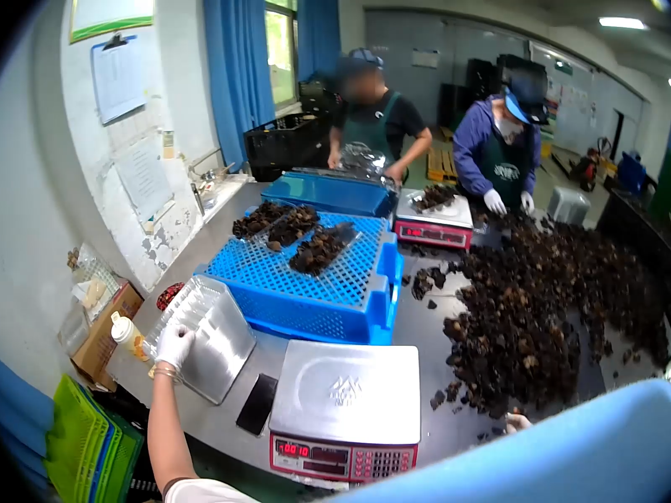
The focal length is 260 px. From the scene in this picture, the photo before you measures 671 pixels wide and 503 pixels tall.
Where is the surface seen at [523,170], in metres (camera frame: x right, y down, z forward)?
(0.930, -0.415, 0.986)

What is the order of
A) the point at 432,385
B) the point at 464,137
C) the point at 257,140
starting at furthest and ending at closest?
the point at 257,140
the point at 464,137
the point at 432,385

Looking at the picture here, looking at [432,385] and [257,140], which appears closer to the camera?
[432,385]

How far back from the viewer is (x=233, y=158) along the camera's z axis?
68.59 inches

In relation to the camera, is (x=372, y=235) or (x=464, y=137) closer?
(x=372, y=235)

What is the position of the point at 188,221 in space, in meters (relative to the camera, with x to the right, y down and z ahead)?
(-0.689, -0.141, 1.055)

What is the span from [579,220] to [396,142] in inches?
43.36

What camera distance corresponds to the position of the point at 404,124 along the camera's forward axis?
1.121m

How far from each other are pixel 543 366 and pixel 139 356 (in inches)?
44.98

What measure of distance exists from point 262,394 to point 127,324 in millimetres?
460

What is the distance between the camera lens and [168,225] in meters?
0.925

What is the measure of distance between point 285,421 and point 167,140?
1.100 meters

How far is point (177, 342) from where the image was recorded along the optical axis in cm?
37.2

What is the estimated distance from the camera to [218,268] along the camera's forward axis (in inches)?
26.95

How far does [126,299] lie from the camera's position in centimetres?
78.5

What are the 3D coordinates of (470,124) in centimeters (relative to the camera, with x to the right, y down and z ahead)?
(60.0, -58.0, 94.5)

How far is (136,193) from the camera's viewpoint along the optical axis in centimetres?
74.7

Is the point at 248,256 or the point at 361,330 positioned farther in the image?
the point at 248,256

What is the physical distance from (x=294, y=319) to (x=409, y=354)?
0.982 feet

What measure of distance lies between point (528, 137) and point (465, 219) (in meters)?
0.606

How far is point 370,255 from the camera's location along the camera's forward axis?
2.192 feet

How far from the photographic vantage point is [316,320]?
0.613 metres

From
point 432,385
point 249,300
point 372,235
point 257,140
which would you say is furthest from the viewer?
point 257,140
